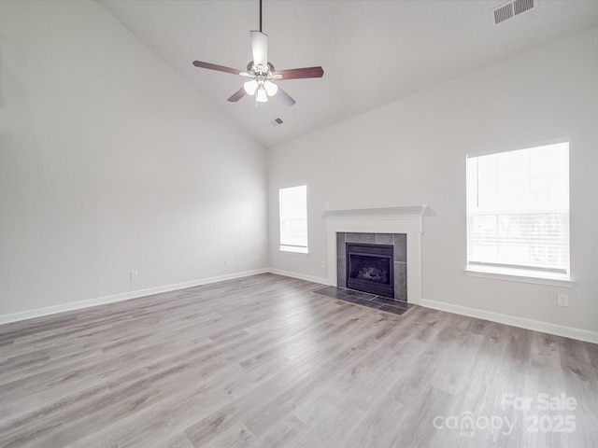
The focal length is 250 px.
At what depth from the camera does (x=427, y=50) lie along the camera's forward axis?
3.08m

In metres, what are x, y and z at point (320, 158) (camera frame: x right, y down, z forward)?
(0.43, -1.36, 5.10)

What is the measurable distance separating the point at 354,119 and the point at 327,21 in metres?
1.66

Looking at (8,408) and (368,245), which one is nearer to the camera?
(8,408)

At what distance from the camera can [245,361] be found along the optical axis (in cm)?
229

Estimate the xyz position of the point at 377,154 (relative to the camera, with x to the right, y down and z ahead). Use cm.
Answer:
(133, -119, 420)

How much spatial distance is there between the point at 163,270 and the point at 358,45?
15.8 ft

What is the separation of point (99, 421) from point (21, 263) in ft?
10.3

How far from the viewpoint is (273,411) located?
1.68 m

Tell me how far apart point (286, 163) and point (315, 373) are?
4.61 metres

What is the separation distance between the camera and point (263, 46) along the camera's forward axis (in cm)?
226

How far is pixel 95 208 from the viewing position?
3.92 meters

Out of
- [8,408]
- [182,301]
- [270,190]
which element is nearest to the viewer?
[8,408]

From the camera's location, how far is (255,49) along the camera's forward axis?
2.27 m

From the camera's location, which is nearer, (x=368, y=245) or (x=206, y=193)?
(x=368, y=245)

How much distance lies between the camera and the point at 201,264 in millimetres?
5125

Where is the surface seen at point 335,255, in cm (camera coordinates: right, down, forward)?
(72, 61, 479)

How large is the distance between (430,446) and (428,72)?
399 cm

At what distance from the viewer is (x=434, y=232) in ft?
11.7

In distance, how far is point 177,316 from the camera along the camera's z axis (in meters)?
3.40

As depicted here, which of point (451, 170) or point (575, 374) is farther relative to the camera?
point (451, 170)

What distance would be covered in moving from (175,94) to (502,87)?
5.23 metres

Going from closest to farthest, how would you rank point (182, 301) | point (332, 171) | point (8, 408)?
point (8, 408) → point (182, 301) → point (332, 171)
